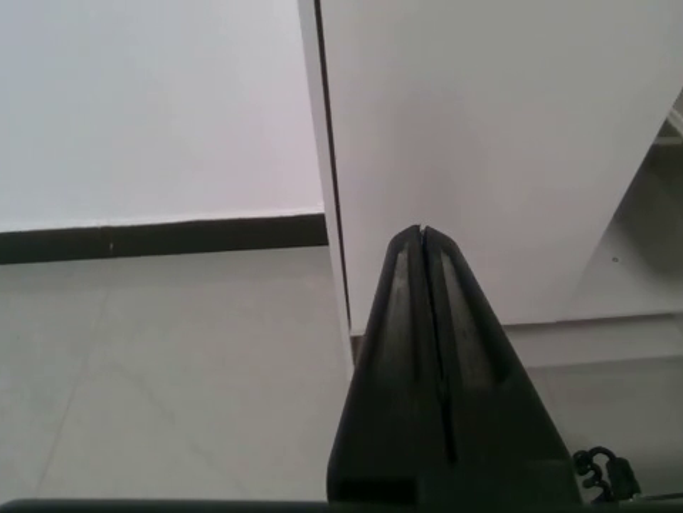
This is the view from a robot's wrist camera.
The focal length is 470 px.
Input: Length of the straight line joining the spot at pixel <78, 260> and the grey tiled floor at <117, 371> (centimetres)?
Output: Roughly 17.9 centimetres in a straight line.
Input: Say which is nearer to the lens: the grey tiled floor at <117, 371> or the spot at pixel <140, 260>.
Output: I'd say the grey tiled floor at <117, 371>.
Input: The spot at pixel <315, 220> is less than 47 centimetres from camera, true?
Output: No
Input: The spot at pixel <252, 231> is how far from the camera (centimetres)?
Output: Approximately 61.7 centimetres.
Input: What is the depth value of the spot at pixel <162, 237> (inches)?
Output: Around 24.4 inches.
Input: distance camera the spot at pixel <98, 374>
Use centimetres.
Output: Roughly 55.5 centimetres from the viewpoint.
